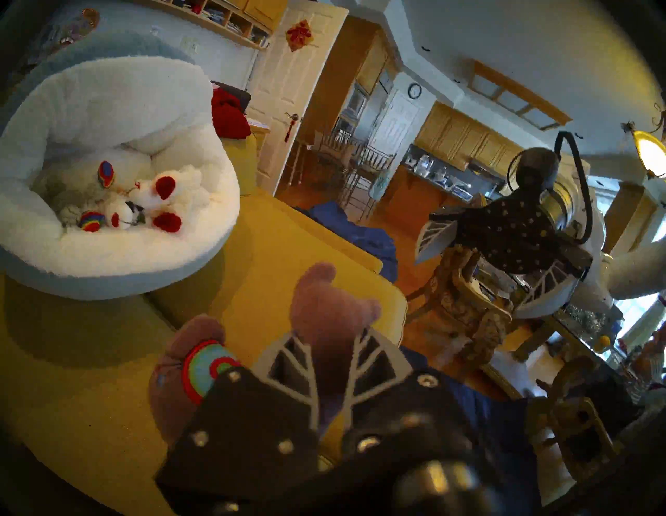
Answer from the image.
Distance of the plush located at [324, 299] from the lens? About 10 cm.
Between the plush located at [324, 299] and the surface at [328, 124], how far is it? About 381 cm.
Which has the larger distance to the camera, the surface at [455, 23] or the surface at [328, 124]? The surface at [328, 124].
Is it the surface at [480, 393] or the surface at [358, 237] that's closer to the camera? The surface at [480, 393].
